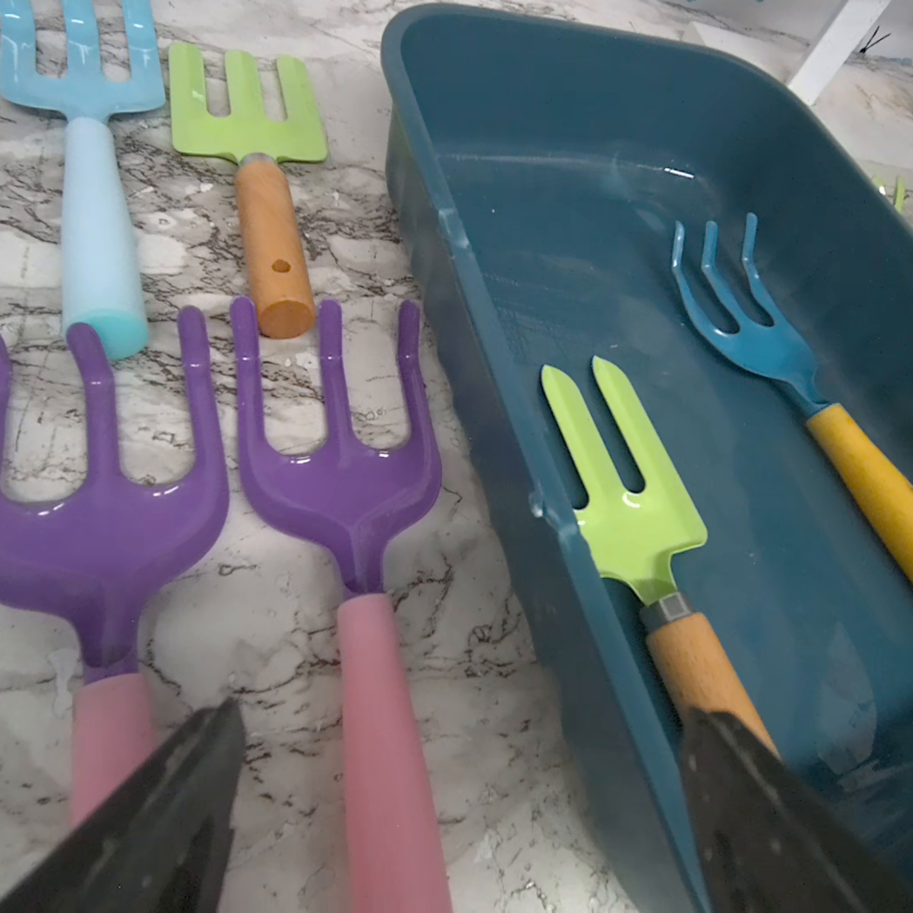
forward reach from fingertips to the small green fork located at (248, 114) - 25 cm.
the small green fork located at (248, 114) in-plane end effector correction - 10 cm to the left, then 8 cm up.
the pale blue fork located at (78, 49) offset from gripper (L/R) - 18 cm to the left.
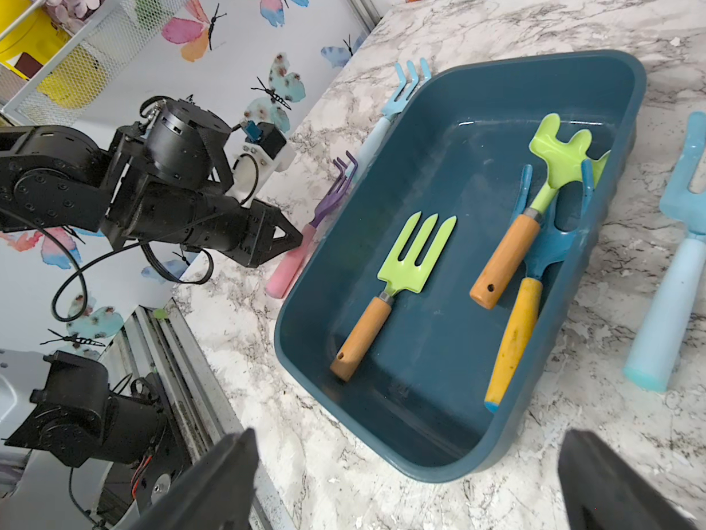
forward reach from fingertips to the green rake located at (556, 147) - 27 cm.
the green rake located at (556, 147) in-plane end effector correction - 14 cm to the right, then 0 cm up.
the blue rake located at (553, 247) offset from gripper (L/R) - 13 cm to the right.
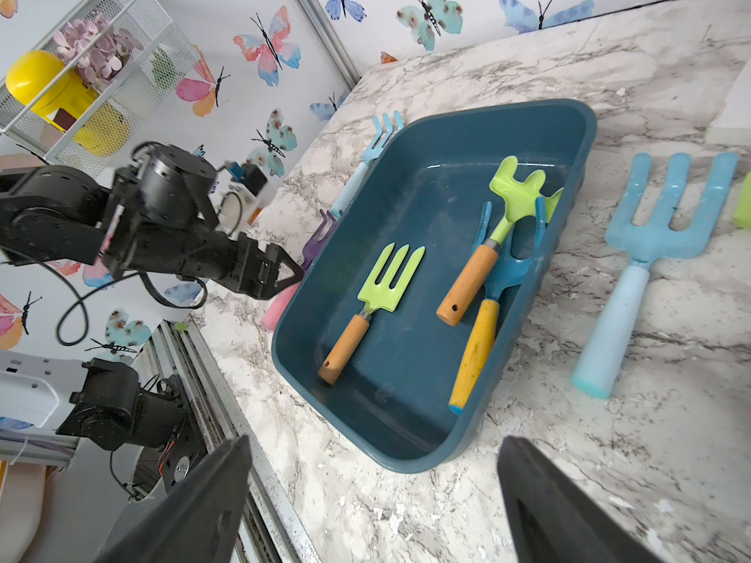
forward reach from fingertips to the light blue plastic fork located at (663, 230) - 19 cm.
the light blue plastic fork located at (663, 230) in-plane end effector correction - 24 cm to the right, then 1 cm up.
